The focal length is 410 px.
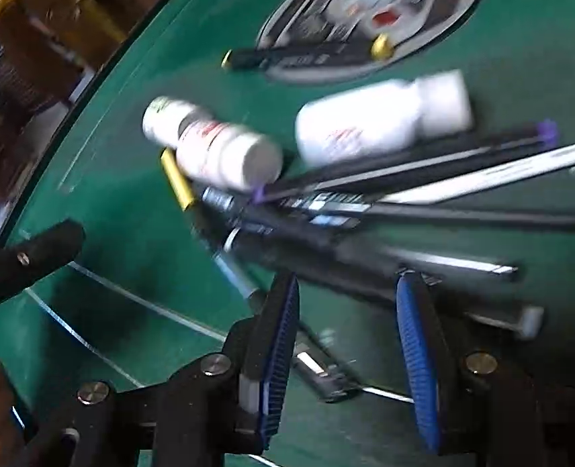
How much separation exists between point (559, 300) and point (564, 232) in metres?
0.029

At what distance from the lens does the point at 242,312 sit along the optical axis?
0.200m

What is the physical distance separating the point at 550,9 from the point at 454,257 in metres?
0.172

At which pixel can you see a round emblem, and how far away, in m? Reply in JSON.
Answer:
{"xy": [371, 7], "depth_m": 0.271}

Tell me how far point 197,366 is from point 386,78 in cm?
20.0

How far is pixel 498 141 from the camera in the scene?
6.08 inches

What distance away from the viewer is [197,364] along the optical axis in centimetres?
8.6

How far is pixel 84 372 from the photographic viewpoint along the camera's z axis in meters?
0.244

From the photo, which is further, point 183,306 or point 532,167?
point 183,306

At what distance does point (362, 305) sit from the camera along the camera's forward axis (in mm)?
169

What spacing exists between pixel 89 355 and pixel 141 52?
0.405m

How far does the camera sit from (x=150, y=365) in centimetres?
21.6

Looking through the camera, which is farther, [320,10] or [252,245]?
[320,10]

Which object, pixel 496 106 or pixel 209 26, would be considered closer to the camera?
pixel 496 106

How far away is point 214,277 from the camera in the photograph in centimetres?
22.1

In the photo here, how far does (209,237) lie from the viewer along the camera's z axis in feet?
0.724

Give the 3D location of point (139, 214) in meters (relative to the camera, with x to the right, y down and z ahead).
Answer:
(-0.109, -0.011, 0.290)

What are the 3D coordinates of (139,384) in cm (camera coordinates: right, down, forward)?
(-8.5, 8.7, 21.4)
